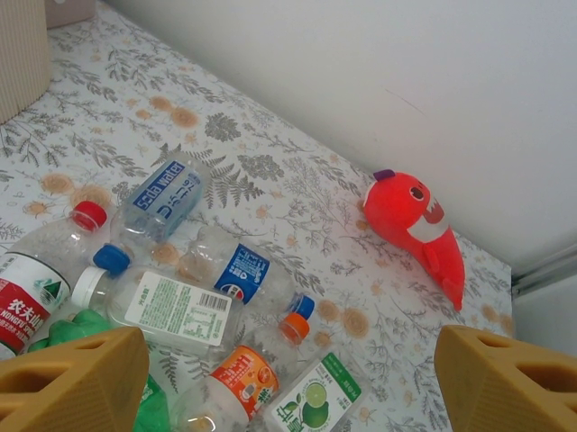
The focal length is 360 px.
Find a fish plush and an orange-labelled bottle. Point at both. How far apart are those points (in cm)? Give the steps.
Fish plush: at (415, 220), depth ~ 48.7 cm
Orange-labelled bottle: at (248, 373), depth ~ 32.2 cm
Difference across the image ~ 25.0 cm
Depth difference = 48.7 - 32.2 = 16.5 cm
Straight-line distance = sqrt(difference across the image**2 + depth difference**2) = sqrt(25.0**2 + 16.5**2) = 30.0 cm
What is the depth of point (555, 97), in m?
0.49
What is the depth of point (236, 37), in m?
0.61
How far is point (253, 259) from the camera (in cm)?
39.0
